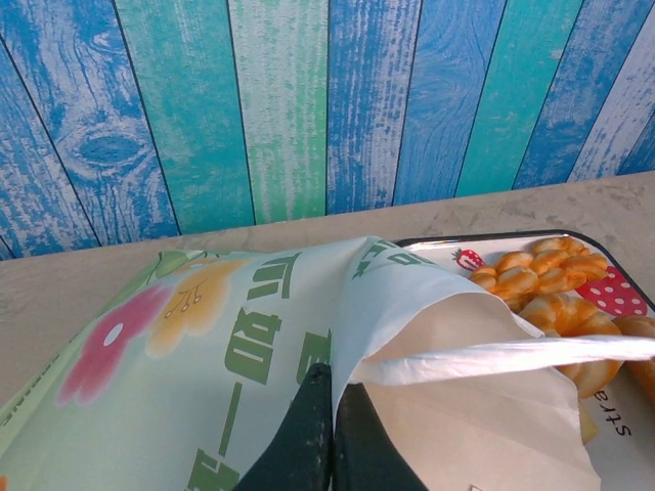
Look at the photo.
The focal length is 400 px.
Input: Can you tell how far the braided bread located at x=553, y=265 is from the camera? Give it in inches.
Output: 16.7 in
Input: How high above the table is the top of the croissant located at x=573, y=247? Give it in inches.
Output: 1.1 in
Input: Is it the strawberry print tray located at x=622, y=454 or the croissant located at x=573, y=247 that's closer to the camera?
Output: the strawberry print tray
